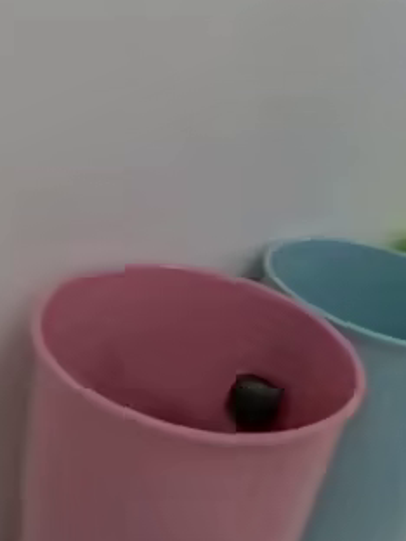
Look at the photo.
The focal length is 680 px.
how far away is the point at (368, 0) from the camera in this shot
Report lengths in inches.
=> 17.7
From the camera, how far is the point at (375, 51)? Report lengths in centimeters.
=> 47.3
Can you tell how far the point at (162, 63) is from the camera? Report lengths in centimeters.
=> 37.1
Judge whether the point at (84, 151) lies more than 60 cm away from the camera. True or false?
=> false
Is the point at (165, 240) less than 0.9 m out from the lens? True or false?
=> true
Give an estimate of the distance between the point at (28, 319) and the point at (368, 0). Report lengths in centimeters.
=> 29.9
